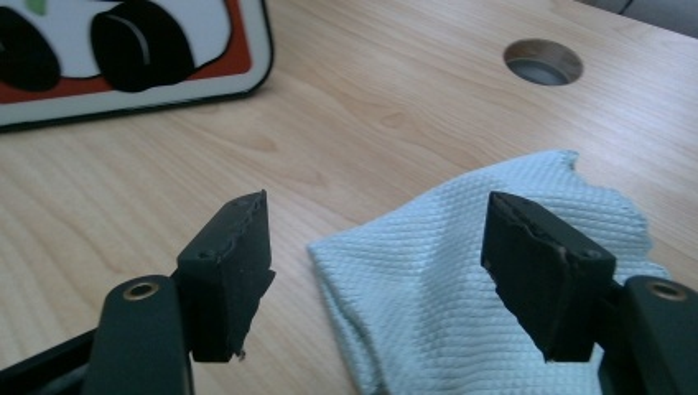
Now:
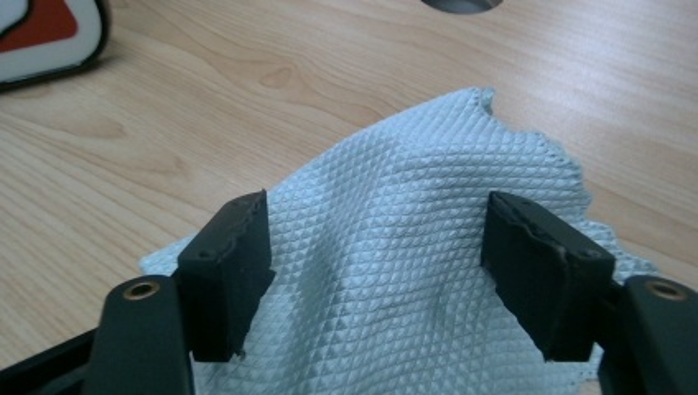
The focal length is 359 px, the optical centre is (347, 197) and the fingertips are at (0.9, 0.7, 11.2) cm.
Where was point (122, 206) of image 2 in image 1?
[278, 204]
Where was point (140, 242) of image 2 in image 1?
[294, 233]
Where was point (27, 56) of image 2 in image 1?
[211, 83]
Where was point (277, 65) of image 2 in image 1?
[393, 109]
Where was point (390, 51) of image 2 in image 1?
[485, 109]
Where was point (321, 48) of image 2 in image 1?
[429, 100]
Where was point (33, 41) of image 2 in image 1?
[219, 73]
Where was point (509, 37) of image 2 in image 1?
[583, 107]
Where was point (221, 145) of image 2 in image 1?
[351, 167]
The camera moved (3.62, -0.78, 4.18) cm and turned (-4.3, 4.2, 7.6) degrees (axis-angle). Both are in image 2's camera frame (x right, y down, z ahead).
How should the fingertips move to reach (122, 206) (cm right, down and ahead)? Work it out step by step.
Match in image 1: (278, 204)
Lens distortion: small
Corrected for the turn = (278, 204) rotated by (4.3, -4.2, -7.6) degrees = (250, 188)
Disparity in x = 250 - 122 = 128 px
Pixels from centre = 250 - 347 = -97 px
Depth = (focal length * move right - pixels from centre * move ahead) / disparity = (359 * 3.62 - (-97) * 4.18) / 128 = (1299.58 - (-405.46)) / 128 = 1705.04 / 128 = 13.3 cm
Right of the camera = (x - centre x) * depth / focal length = (122 - 347) * 13.3 / 359 = -8.3 cm
Down from the camera = (y - centre y) * depth / focal length = (206 - 197) * 13.3 / 359 = 0.3 cm
From the fingertips = (right, down, depth) - fingertips = (-8.3, 0.3, 13.3) - (0.9, 0.7, 11.2) = (-9.2, -0.4, 2.1) cm
Between the fingers? no
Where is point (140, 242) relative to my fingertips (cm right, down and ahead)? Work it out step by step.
Match in image 1: (294, 233)
Lens distortion: small
Corrected for the turn = (294, 233) rotated by (4.3, -4.2, -7.6) degrees = (271, 215)
Disparity in x = 271 - 140 = 131 px
Pixels from centre = 271 - 347 = -76 px
Depth = (focal length * move right - pixels from centre * move ahead) / disparity = (359 * 3.62 - (-76) * 4.18) / 131 = (1299.58 - (-317.68)) / 131 = 1617.26 / 131 = 12.3 cm
Right of the camera = (x - centre x) * depth / focal length = (140 - 347) * 12.3 / 359 = -7.1 cm
Down from the camera = (y - centre y) * depth / focal length = (242 - 197) * 12.3 / 359 = 1.5 cm
From the fingertips = (right, down, depth) - fingertips = (-7.1, 1.5, 12.3) - (0.9, 0.7, 11.2) = (-8.0, 0.8, 1.1) cm
Between the fingers? no
